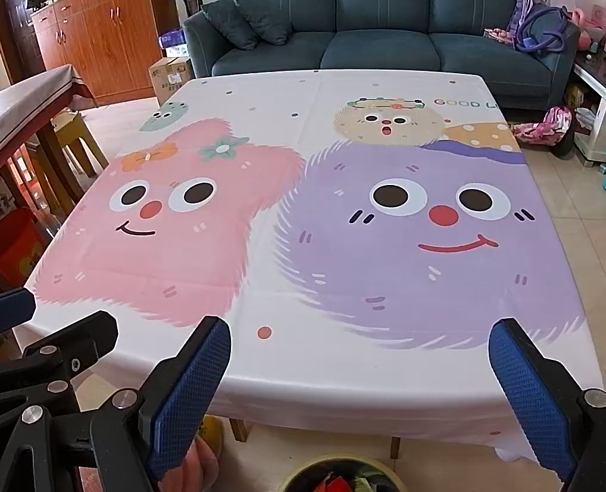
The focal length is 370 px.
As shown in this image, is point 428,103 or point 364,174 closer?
point 364,174

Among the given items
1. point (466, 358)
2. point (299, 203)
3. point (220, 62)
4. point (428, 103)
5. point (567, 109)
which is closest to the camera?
point (466, 358)

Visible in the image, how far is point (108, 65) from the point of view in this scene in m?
2.863

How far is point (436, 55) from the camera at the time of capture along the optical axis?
6.144 feet

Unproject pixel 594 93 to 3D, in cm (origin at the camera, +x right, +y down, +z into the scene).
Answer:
(174.5, -93.2, 155.5)

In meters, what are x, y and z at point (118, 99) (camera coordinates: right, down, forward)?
(-1.907, -1.421, 3.132)

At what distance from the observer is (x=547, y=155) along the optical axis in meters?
1.803

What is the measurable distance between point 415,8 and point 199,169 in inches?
97.73

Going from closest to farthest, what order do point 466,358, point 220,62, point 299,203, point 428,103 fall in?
point 466,358
point 299,203
point 428,103
point 220,62

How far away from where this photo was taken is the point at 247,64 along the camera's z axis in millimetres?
2053

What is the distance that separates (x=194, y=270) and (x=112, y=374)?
0.546 ft

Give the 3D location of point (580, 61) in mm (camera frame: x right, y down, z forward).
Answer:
(1725, -1182, 1600)

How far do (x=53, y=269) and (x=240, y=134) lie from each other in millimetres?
389

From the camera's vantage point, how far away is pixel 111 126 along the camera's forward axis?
2674mm

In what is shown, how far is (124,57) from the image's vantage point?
2799 millimetres

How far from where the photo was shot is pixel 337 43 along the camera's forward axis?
203.8cm

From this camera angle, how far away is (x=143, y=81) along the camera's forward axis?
296.2cm

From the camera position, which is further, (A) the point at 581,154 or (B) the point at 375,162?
(A) the point at 581,154

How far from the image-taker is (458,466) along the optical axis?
0.859 m

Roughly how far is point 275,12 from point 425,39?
3.365 ft

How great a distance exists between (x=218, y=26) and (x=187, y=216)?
6.940 feet

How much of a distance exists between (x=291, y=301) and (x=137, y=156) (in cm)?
46.0

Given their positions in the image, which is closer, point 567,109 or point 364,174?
point 364,174
